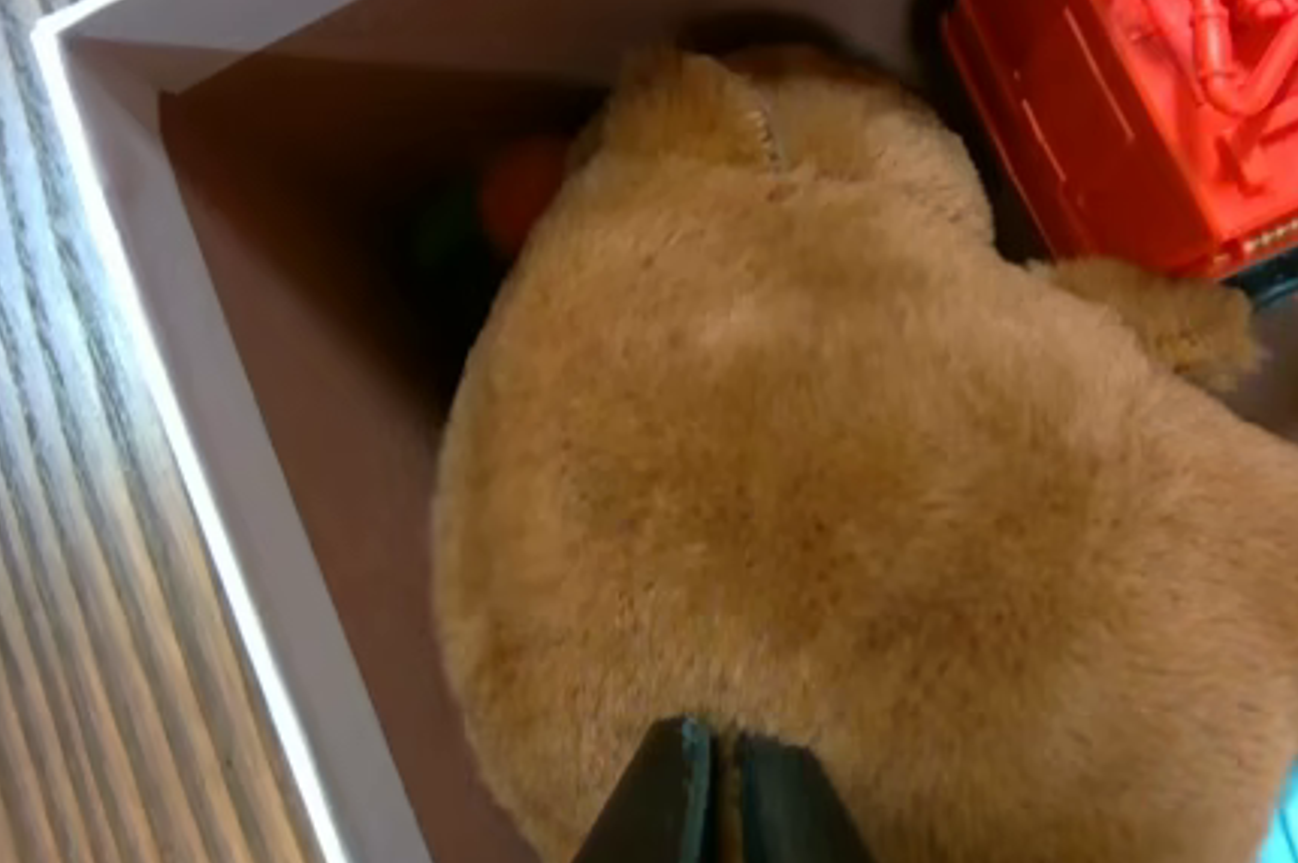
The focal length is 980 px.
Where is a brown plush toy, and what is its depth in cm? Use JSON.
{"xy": [907, 508], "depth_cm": 8.0}
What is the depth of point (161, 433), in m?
0.169
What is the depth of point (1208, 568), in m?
0.079
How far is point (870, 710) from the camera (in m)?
0.076
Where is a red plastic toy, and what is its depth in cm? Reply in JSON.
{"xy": [1266, 25], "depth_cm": 8.9}
